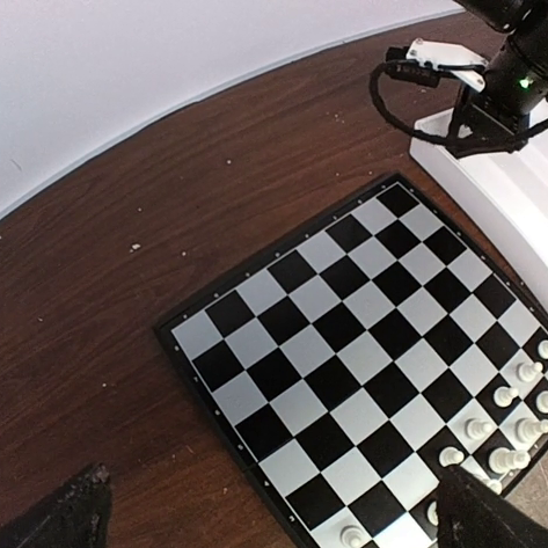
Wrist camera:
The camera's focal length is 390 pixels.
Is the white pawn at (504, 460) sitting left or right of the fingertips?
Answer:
right
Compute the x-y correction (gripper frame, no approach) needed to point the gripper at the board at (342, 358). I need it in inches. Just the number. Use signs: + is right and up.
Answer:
[2.0, -3.2]
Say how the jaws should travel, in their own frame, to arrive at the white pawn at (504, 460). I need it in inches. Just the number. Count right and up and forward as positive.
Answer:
[6.8, -5.0, 4.0]
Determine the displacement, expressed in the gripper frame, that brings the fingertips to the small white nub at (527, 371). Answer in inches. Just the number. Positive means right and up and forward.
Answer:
[8.1, -3.3, 6.0]
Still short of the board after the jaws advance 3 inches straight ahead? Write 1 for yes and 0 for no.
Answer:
1
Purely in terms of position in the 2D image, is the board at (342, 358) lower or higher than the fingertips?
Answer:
higher
